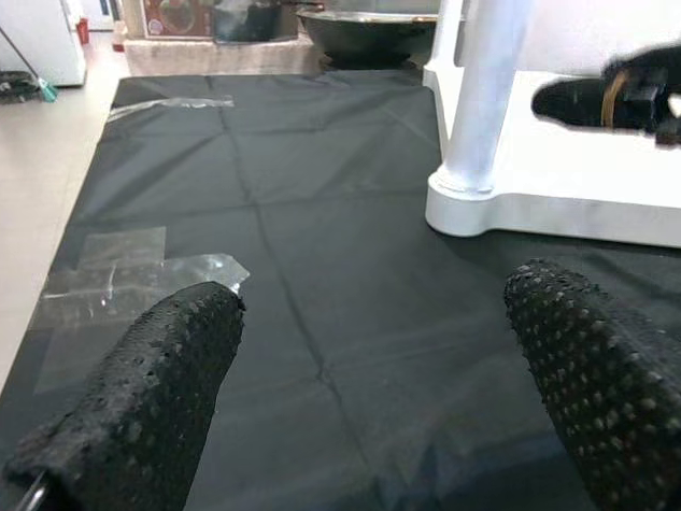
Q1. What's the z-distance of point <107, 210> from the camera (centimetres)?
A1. Point <107, 210> sits about 32.4cm away.

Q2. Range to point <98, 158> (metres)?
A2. I'd say 0.408m.

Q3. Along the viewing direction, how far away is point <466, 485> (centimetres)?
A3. It's 16.1cm away.

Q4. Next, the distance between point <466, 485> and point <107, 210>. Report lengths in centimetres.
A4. Roughly 29.7cm in a straight line.

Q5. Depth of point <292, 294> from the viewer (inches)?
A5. Depth: 9.8in.

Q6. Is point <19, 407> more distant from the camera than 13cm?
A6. yes

